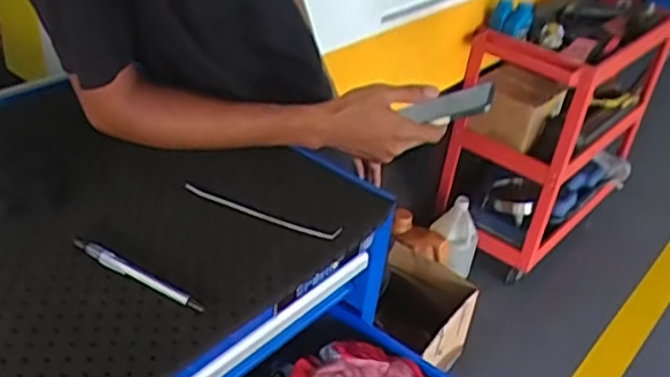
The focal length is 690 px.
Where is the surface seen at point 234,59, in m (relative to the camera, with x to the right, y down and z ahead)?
(-0.125, -0.161, 0.861)

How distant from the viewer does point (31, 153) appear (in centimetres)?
71.8

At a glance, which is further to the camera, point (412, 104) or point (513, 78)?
point (513, 78)

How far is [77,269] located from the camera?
0.626 meters

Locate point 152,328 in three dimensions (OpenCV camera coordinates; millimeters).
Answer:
(-153, 117, 579)

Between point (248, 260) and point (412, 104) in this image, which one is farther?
point (412, 104)

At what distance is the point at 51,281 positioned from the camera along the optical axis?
1.994 ft

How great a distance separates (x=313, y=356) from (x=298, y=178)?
0.198 m

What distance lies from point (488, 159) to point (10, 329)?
1.694 meters

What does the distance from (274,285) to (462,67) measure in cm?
156.8

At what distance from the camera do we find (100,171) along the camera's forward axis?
733 millimetres

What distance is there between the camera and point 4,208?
678mm

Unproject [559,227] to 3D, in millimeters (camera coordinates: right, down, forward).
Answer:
(790, 135, 2434)

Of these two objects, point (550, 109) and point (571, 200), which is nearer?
point (550, 109)

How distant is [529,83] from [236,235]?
4.922 feet

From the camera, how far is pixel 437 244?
73.36 inches

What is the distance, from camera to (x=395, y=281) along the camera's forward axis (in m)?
1.874

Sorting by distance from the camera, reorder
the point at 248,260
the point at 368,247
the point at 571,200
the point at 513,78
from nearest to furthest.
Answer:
the point at 248,260 → the point at 368,247 → the point at 513,78 → the point at 571,200

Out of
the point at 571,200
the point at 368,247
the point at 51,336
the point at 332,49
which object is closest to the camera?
the point at 51,336

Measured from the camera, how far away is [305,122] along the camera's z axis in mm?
815

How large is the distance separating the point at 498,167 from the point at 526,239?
9.63 inches

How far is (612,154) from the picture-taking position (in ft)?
8.943

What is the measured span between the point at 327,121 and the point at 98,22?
0.273 meters
